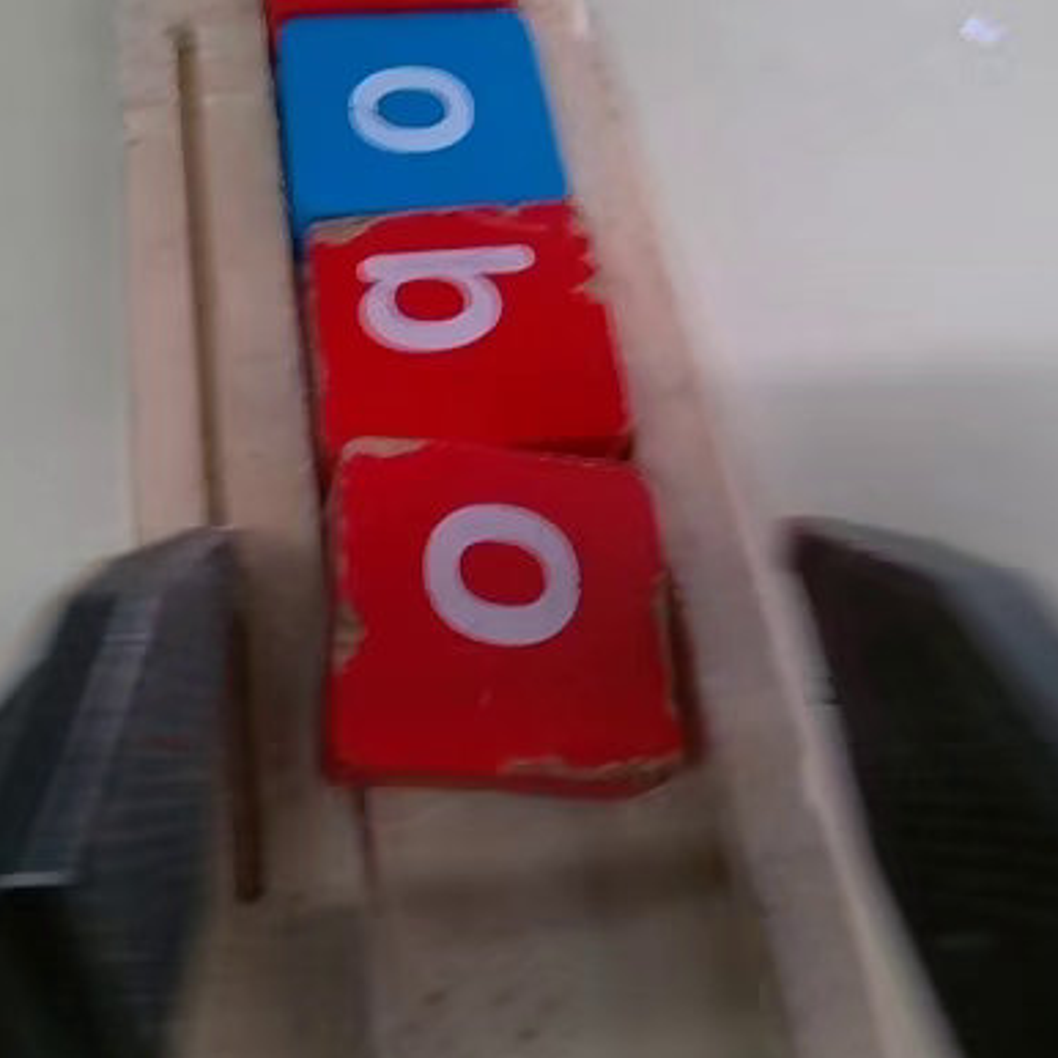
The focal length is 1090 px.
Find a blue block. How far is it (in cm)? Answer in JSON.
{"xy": [412, 111], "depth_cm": 12.6}
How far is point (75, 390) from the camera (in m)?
0.119
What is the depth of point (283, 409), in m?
0.114
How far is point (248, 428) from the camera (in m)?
0.113
